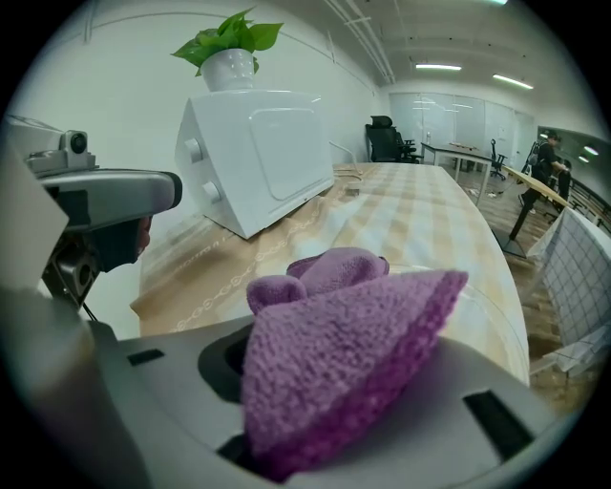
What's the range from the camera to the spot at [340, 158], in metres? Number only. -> 1.915
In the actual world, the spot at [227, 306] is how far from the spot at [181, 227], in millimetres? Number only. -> 543
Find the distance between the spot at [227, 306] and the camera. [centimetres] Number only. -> 16.3
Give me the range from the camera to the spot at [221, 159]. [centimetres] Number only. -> 17.2
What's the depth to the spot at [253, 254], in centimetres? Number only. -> 23.7
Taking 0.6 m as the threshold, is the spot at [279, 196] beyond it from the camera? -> no
